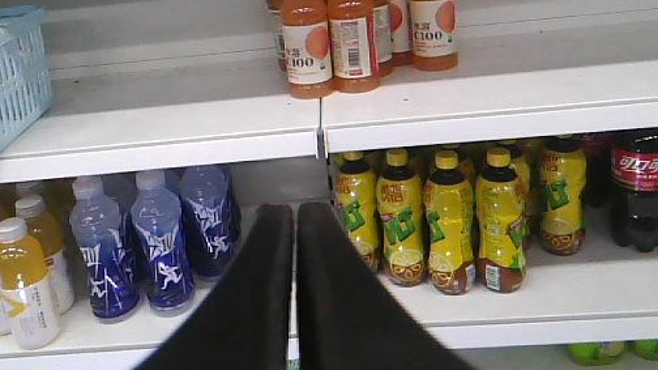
Q: Assuming the axes x right, y down, z forward, what is the location of the yellow label in centimetres relative to the camera?
A: (15.4, 14.5, 90.1)
